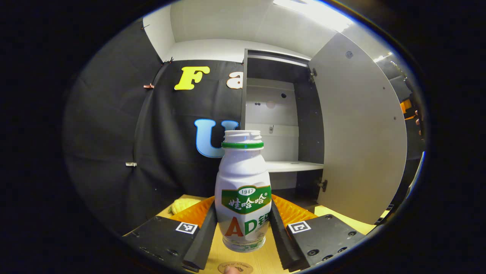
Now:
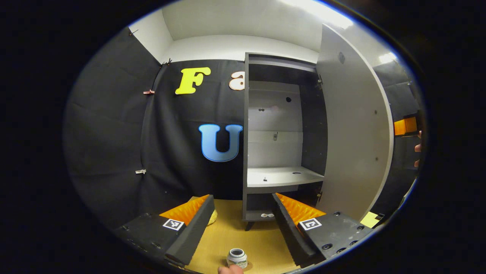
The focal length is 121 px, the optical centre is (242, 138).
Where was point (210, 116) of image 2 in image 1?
[206, 111]
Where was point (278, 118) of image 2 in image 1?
[274, 113]
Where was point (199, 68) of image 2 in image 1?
[199, 67]
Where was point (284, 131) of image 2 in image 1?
[279, 124]
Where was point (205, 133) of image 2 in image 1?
[201, 128]
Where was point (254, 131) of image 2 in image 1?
[251, 123]
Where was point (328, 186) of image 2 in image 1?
[329, 174]
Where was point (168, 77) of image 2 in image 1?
[168, 74]
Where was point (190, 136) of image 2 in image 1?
[185, 131]
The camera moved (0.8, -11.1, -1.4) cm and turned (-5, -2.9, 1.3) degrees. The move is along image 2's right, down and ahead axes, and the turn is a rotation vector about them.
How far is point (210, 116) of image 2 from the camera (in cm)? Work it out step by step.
Match in image 1: (206, 111)
Lens distortion: too large to triangulate
Estimated depth ≈ 85.3 cm
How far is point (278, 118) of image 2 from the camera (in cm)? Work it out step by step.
Match in image 1: (274, 113)
Lens distortion: too large to triangulate
Estimated depth ≈ 71.0 cm
